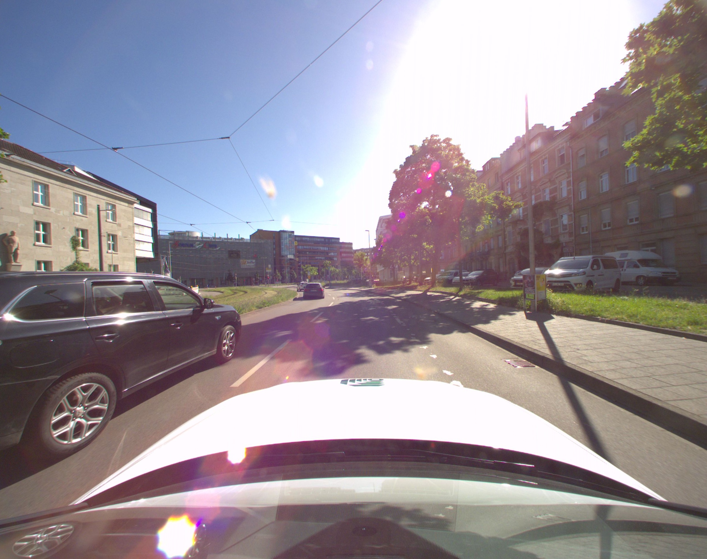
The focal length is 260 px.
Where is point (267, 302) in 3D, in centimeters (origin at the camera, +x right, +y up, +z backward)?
(-540, -140, -1565)

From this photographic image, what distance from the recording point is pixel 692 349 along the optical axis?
13.5ft

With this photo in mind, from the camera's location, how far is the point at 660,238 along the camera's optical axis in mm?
20268

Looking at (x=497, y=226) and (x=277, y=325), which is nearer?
(x=277, y=325)

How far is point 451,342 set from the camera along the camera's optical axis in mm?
6217

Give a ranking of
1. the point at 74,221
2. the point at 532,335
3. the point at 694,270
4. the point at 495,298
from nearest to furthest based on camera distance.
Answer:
1. the point at 532,335
2. the point at 495,298
3. the point at 694,270
4. the point at 74,221

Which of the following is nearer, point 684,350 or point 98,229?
point 684,350

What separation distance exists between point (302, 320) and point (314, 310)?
10.5ft

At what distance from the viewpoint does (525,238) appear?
36.1 meters

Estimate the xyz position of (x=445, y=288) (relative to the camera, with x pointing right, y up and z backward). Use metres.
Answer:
(7.17, -0.85, -21.78)

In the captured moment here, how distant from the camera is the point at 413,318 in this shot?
32.6 ft

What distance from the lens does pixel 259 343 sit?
6.42 meters

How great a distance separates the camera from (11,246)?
21.6 metres

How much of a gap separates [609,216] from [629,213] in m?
1.86

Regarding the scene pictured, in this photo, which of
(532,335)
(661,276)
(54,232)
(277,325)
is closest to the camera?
(532,335)

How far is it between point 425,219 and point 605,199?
64.2 feet

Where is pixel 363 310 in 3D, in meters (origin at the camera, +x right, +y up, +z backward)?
(0.23, -1.55, -12.77)

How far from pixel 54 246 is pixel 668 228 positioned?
51.8 metres

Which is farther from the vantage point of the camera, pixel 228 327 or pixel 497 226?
pixel 497 226

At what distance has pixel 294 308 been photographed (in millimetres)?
14515

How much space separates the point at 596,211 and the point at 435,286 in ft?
56.0

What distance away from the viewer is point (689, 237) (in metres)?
18.4

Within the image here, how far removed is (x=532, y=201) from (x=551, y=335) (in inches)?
211
